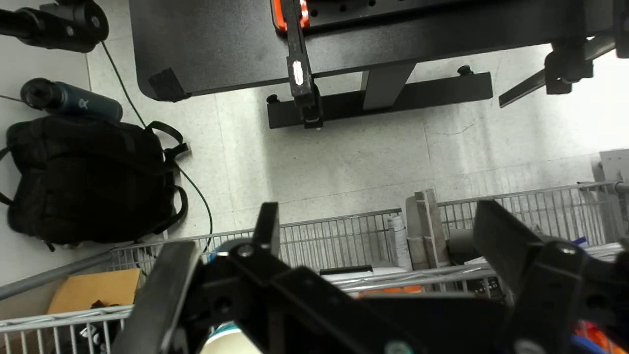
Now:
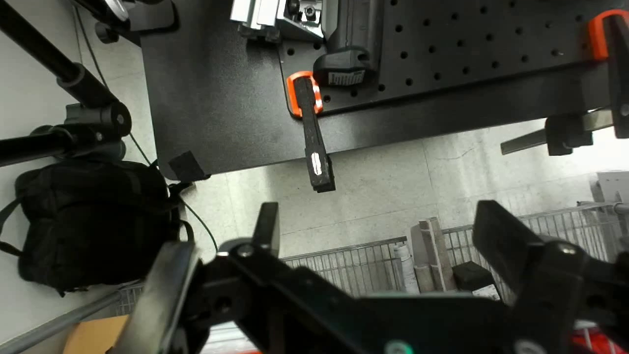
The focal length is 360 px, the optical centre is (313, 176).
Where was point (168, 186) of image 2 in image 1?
[163, 150]
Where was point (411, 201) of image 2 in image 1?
[408, 175]
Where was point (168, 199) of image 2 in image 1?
[163, 163]
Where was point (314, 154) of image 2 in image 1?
[296, 63]
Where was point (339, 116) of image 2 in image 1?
[327, 35]
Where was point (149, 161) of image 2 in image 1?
[145, 124]
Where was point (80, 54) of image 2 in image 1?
hidden
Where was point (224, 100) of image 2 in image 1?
[208, 15]
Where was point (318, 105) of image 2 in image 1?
[304, 16]
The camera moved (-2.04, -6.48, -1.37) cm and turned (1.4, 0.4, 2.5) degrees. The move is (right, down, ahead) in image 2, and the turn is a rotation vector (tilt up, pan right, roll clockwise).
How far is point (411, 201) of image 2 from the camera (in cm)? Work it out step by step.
Match in image 1: (408, 175)
Lens distortion: small
With the camera's turn undone = (408, 175) rotated by (-1.4, -0.4, -2.5) degrees = (405, 180)
Shift in y = 180 − 201 = -21 px
Pixels from centre = 180 − 176 = 4 px
Depth = (focal length × move down − pixels from centre × move ahead) / shift = (360 × (-6.48) − 4 × (-1.37)) / (-21) = (-2332.8 − (-5.48)) / (-21) = -2327.32 / (-21) = 110.8 cm
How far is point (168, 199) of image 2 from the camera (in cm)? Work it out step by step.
Match in image 1: (163, 163)
Lens distortion: small
With the camera's turn undone = (163, 163) rotated by (-1.4, -0.4, -2.5) degrees = (160, 178)
Shift in y = 178 − 199 = -21 px
Pixels from centre = 178 − 176 = 2 px
Depth = (focal length × move down − pixels from centre × move ahead) / shift = (360 × (-6.48) − 2 × (-1.37)) / (-21) = (-2332.8 − (-2.74)) / (-21) = -2330.06 / (-21) = 111.0 cm
